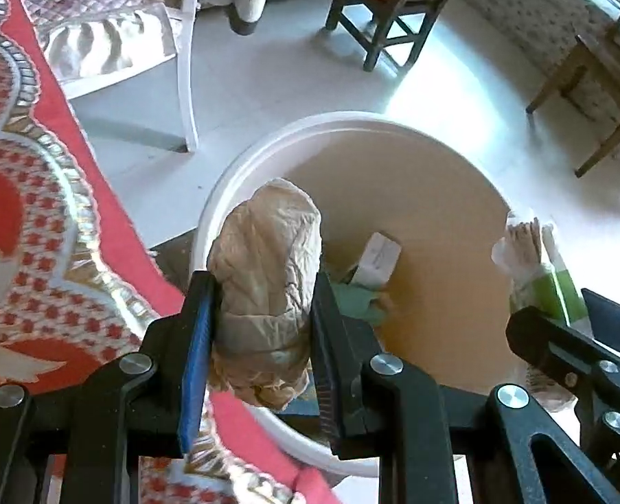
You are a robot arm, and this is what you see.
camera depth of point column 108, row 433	6 centimetres
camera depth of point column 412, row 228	42 centimetres
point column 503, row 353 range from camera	31 centimetres
